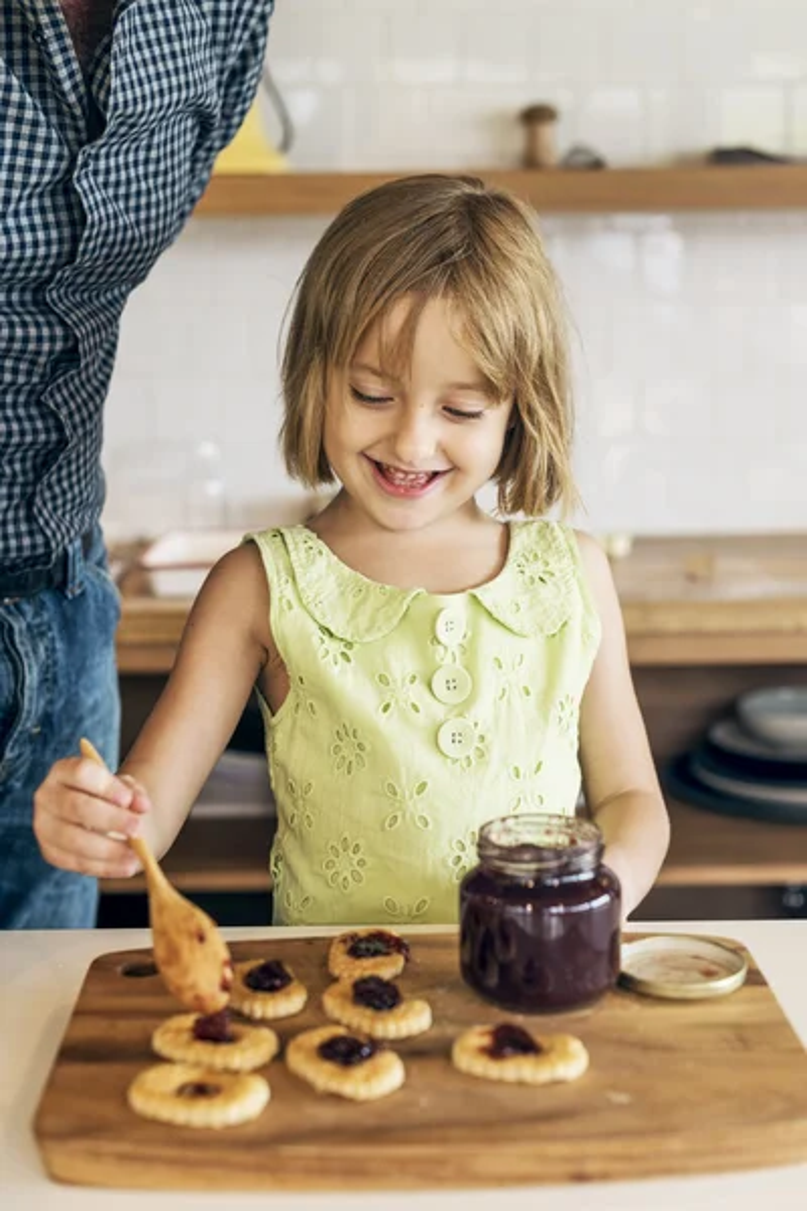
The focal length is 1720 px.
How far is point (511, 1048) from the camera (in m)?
1.09
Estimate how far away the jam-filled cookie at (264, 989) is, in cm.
120.4
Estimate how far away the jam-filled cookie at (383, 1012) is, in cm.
117.0
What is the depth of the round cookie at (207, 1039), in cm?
112.0
